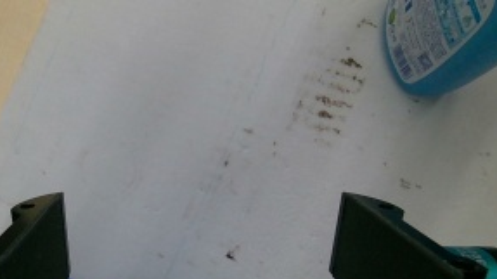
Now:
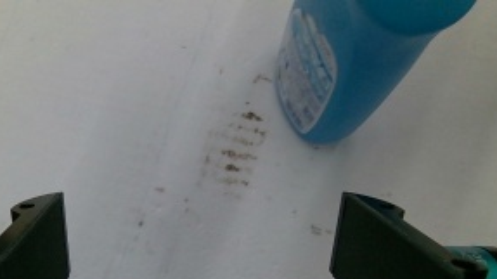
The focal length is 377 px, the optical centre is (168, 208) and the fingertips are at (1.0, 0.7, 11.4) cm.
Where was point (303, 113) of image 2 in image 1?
[418, 60]
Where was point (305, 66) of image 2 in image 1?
[440, 6]
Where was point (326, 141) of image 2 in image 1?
[431, 93]
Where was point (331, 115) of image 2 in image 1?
[457, 62]
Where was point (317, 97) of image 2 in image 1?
[447, 41]
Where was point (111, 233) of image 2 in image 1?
[195, 170]
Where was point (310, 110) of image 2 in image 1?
[430, 56]
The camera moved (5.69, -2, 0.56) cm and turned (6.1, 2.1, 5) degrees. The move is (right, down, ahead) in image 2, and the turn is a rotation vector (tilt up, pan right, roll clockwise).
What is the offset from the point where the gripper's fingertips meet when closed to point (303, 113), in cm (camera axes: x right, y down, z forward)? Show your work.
Match in image 1: (418, 60)
Lens distortion: small
Corrected for the turn = (418, 60) rotated by (-6.1, -2.1, -5) degrees = (379, 88)
Parallax in x = 379 - 303 = 76 px
Pixels from centre = 379 - 168 = 211 px
Depth = (focal length * move right - pixels from centre * move ahead) / parallax = (377 * 5.69 - 211 * 0.56) / 76 = (2145.13 - 118.16) / 76 = 2026.97 / 76 = 26.7 cm
Right of the camera = (x - centre x) * depth / focal length = (303 - 168) * 26.7 / 377 = 9.6 cm
Down from the camera = (y - centre y) * depth / focal length = (113 - 208) * 26.7 / 377 = -6.7 cm
From the fingertips = (right, down, depth) - fingertips = (9.6, -6.7, 26.7) - (1.0, 0.7, 11.4) = (8.6, -7.4, 15.3) cm
Between the fingers? no
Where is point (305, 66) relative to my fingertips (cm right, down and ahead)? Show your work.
Match in image 1: (440, 6)
Lens distortion: small
Corrected for the turn = (440, 6) rotated by (-6.1, -2.1, -5) degrees = (391, 39)
Parallax in x = 391 - 305 = 86 px
Pixels from centre = 391 - 168 = 223 px
Depth = (focal length * move right - pixels from centre * move ahead) / parallax = (377 * 5.69 - 223 * 0.56) / 86 = (2145.13 - 124.88) / 86 = 2020.25 / 86 = 23.5 cm
Right of the camera = (x - centre x) * depth / focal length = (305 - 168) * 23.5 / 377 = 8.5 cm
Down from the camera = (y - centre y) * depth / focal length = (66 - 208) * 23.5 / 377 = -8.9 cm
From the fingertips = (right, down, depth) - fingertips = (8.5, -8.9, 23.5) - (1.0, 0.7, 11.4) = (7.5, -9.6, 12.1) cm
Between the fingers? no
